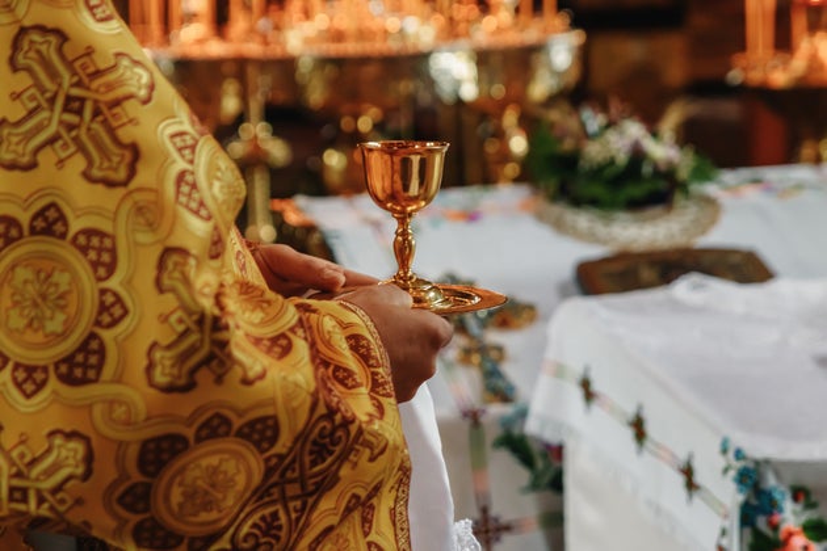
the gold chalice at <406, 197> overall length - 0.6 feet
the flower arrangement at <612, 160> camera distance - 11.2 feet
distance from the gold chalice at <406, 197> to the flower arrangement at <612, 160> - 5.7 feet
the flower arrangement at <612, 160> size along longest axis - 1.1 feet
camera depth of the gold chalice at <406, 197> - 5.7 feet
